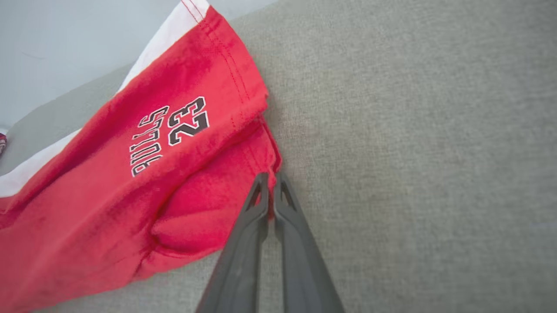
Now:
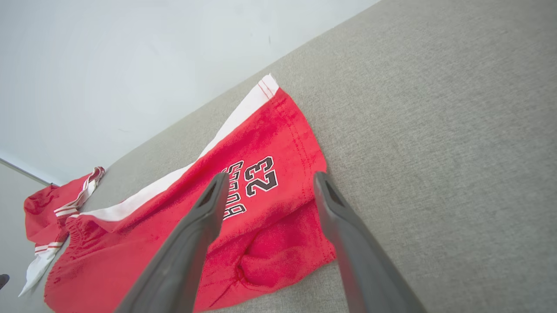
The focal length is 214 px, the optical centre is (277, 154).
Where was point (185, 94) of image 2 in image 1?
[124, 11]
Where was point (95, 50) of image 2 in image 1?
out of view
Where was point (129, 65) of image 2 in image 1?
out of view
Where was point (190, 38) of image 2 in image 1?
out of view
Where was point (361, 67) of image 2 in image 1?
out of view
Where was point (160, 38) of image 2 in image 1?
out of view
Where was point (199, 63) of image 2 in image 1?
out of view
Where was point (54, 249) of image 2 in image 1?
out of view
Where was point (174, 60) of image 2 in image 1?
out of view
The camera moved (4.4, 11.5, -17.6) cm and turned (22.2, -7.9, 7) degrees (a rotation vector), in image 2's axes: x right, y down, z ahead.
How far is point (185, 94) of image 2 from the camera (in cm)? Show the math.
Match in image 1: (124, 11)
Lens distortion: too large to triangulate
Depth by eye ≈ 61.1 cm
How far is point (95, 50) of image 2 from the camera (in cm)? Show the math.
Match in image 1: out of view, so can't triangulate
Depth by eye ≈ 52.0 cm
